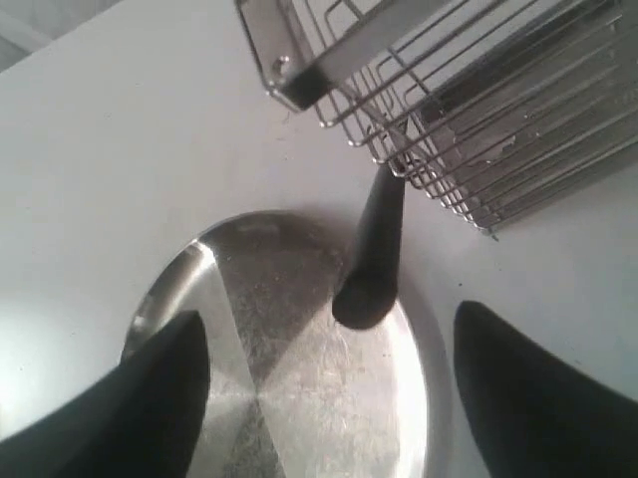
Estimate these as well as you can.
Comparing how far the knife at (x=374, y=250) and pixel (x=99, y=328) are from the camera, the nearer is the knife at (x=374, y=250).
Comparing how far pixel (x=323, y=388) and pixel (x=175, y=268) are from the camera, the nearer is pixel (x=323, y=388).
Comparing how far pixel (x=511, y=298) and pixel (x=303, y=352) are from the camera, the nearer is pixel (x=511, y=298).
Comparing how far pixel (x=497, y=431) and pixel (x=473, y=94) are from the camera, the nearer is pixel (x=497, y=431).
